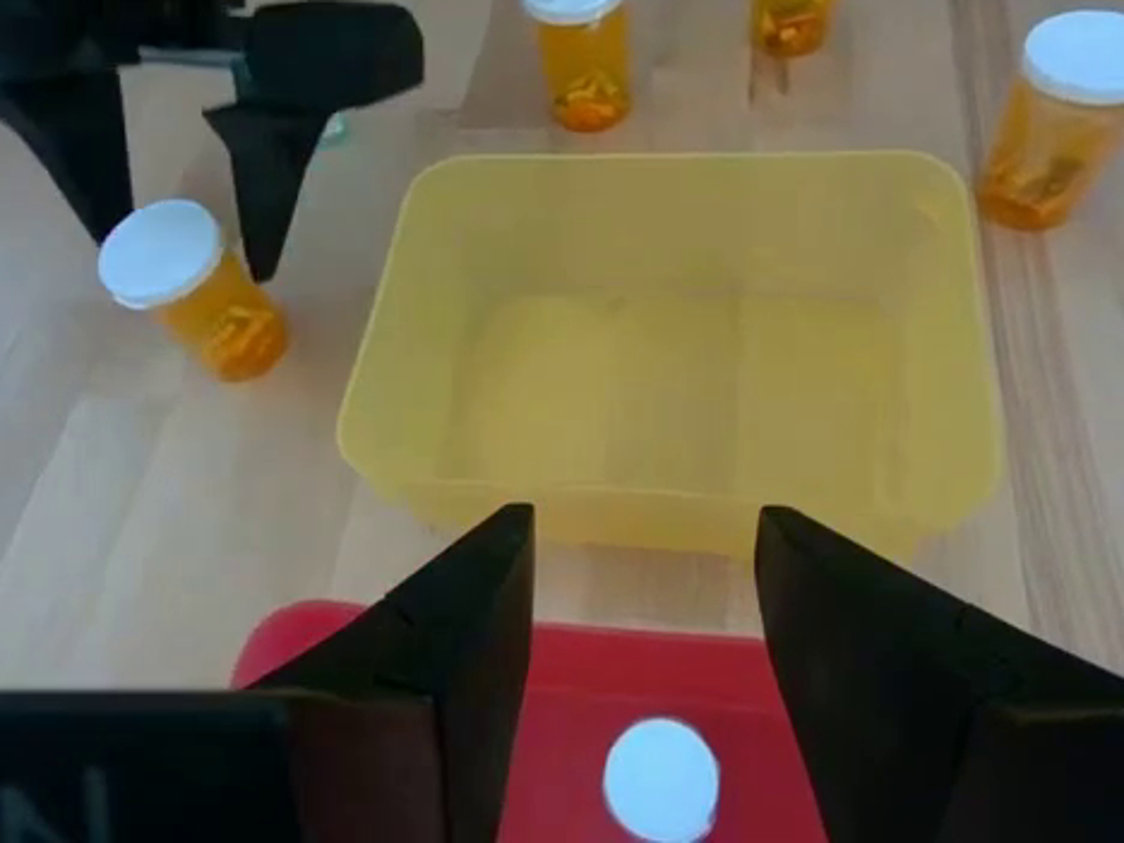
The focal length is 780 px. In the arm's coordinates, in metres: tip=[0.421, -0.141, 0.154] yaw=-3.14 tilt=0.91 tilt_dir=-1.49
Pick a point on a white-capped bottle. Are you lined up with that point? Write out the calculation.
White-capped bottle: at (661, 779)
Going straight down, the gripper lands at: (656, 703)
Offset right in the image ≈ 0.000 m
Offset up in the image ≈ -0.017 m
Image right, in the arm's axes = (cos(yaw), sin(yaw)) = (cos(-3.14), sin(-3.14)) = (-1.000, -0.002)
Image up, in the arm's axes = (-sin(yaw), cos(yaw)) = (0.002, -1.000)
Move = offset right * image right + offset up * image up = 0.000 * (-1.000, -0.002) + (-0.017) * (0.002, -1.000) = (0.000, 0.017) m
Goal = tip + move = (0.421, -0.141) + (0.000, 0.017) = (0.421, -0.124) m
Distance to move = sqrt(0.000^2 + 0.017^2) = 0.017 m
Lined up (within 0.02 m)? 0.017 < 0.02, so yes
